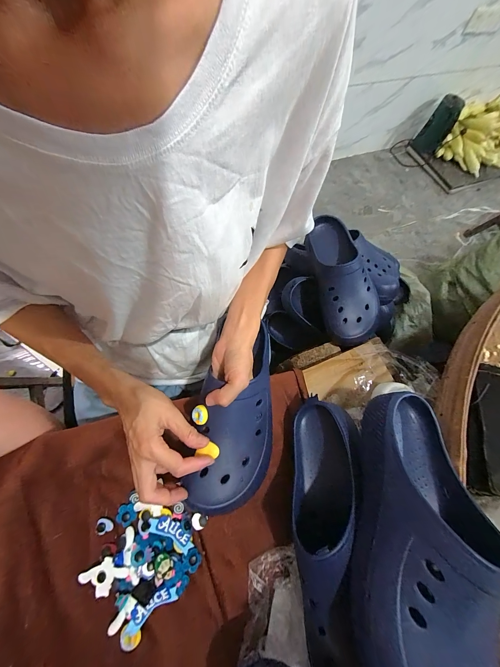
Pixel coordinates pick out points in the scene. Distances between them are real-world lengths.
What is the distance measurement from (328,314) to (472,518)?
324 mm

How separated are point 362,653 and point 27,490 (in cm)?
42.1

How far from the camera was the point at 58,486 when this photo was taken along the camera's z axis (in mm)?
348

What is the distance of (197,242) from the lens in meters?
0.224

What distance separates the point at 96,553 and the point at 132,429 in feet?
0.635

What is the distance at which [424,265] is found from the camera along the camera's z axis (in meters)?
1.472

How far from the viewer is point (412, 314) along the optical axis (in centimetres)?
88.6

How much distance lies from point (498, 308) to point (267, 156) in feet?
1.377

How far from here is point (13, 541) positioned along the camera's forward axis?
322 mm

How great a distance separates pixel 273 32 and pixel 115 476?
1.592 feet

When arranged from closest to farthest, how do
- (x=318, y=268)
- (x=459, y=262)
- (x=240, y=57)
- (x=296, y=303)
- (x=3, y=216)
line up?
(x=240, y=57)
(x=3, y=216)
(x=318, y=268)
(x=296, y=303)
(x=459, y=262)

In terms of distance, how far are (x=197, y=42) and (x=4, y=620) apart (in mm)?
580

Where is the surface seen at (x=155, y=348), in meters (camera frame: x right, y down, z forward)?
(-0.155, 0.025, 0.417)

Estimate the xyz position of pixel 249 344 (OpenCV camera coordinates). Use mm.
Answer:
(-1, 15, 336)

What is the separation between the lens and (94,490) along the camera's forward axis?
350 millimetres

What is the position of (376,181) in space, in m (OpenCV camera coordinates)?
(0.891, -1.068, 1.783)

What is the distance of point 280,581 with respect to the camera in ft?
1.076

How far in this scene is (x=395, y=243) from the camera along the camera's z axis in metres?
1.560

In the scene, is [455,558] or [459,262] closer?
[455,558]

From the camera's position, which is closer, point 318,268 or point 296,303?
point 318,268

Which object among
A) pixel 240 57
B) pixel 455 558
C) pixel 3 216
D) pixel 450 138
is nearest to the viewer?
pixel 240 57

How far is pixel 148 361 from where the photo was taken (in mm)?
443
